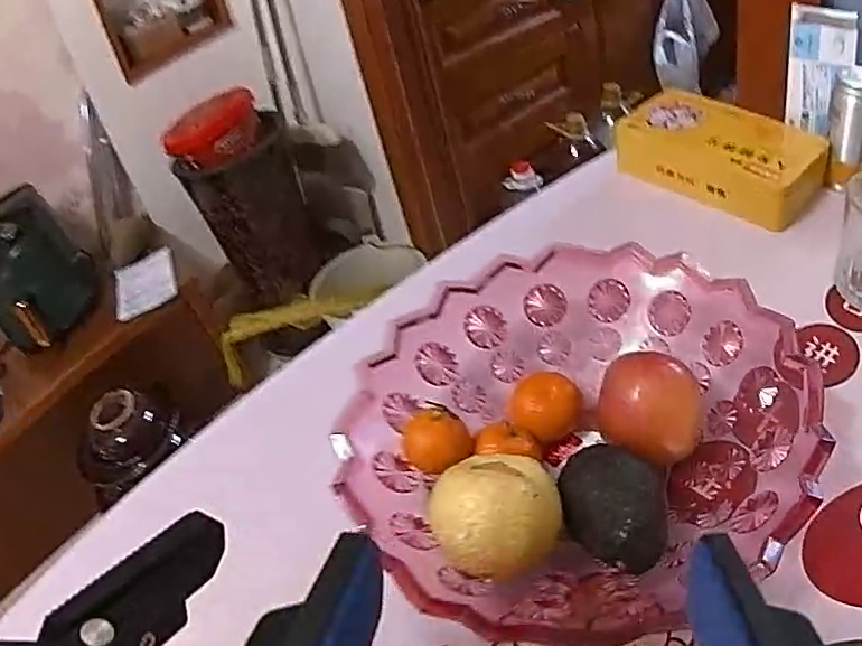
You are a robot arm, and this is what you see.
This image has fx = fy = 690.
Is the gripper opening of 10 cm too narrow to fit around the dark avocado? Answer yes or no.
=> No
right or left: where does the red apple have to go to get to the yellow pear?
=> Left
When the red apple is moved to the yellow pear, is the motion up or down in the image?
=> Down
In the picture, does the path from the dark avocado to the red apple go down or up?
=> Up
